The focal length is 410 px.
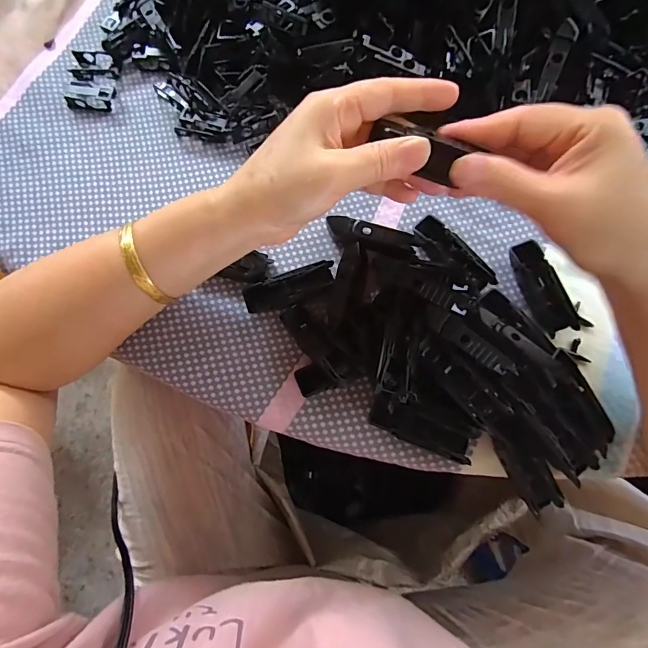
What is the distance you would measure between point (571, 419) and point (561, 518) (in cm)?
26.5

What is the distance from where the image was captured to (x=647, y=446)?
0.920 feet

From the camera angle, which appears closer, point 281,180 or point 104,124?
point 281,180

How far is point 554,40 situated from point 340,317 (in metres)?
0.255

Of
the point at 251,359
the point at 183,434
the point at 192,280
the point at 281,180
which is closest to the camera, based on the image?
the point at 281,180

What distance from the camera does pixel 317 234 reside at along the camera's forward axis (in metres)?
0.303

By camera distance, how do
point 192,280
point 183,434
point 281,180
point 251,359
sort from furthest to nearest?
point 183,434 > point 251,359 > point 192,280 > point 281,180

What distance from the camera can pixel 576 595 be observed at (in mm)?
384

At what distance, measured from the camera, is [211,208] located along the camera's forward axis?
0.204 metres

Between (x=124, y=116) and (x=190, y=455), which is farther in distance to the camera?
(x=190, y=455)

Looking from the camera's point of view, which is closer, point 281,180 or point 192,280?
point 281,180

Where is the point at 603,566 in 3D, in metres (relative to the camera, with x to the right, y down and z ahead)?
(0.228, 0.198, 0.385)

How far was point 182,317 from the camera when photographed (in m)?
0.284

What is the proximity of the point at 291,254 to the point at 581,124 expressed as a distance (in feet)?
0.601

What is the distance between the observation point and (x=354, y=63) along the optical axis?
29.2 centimetres

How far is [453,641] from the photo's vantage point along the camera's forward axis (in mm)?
312

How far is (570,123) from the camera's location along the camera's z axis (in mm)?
196

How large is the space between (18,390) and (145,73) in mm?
268

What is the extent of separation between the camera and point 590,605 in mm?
371

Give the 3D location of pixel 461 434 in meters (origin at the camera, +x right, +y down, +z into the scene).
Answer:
(0.084, 0.068, 0.276)

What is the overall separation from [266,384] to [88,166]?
0.739 feet

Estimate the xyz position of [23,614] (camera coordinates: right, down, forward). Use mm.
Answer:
(-128, 122, 176)

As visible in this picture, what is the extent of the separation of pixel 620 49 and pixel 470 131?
0.610 ft
